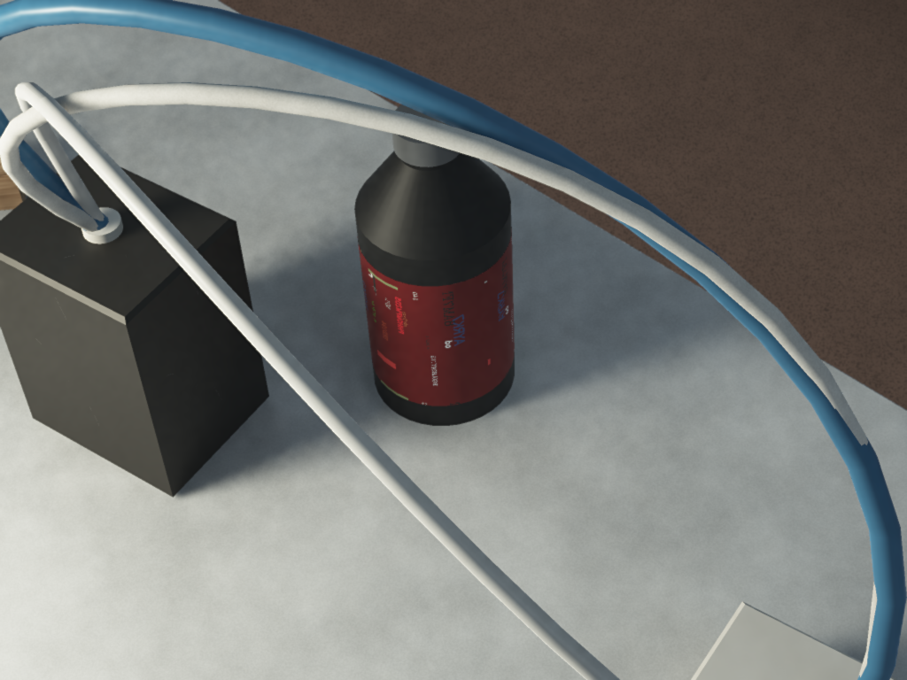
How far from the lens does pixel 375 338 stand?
78.5 cm

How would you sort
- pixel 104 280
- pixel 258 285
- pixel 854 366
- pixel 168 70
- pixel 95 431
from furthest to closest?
pixel 854 366 → pixel 168 70 → pixel 258 285 → pixel 95 431 → pixel 104 280

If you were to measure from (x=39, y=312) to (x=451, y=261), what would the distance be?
0.180 metres

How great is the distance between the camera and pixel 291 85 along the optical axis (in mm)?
981

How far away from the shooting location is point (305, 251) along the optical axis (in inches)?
35.03

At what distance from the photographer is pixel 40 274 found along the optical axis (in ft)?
2.344

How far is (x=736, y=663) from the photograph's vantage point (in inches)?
26.21

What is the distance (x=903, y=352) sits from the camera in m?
1.637

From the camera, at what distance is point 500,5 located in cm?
203.2

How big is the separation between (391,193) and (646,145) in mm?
1164

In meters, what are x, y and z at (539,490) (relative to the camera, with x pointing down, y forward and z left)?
(0.069, 0.778, -0.040)

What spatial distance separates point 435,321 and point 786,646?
20.7 centimetres

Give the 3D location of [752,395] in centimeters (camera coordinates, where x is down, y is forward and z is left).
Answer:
(2.6, 81.1, -14.3)

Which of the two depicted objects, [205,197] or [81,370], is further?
[205,197]

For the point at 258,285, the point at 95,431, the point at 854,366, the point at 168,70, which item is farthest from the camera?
the point at 854,366

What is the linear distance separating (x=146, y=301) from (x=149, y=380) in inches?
1.61

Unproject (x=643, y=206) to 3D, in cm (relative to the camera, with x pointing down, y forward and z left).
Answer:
(-4.2, 53.9, -6.0)

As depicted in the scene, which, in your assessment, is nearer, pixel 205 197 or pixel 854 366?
pixel 205 197

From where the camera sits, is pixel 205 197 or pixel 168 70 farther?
pixel 168 70

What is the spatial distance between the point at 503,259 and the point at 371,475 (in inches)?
4.79

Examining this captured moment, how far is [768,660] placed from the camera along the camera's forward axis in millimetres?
666

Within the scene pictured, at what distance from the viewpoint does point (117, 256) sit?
71.9 cm

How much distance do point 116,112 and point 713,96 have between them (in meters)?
1.060
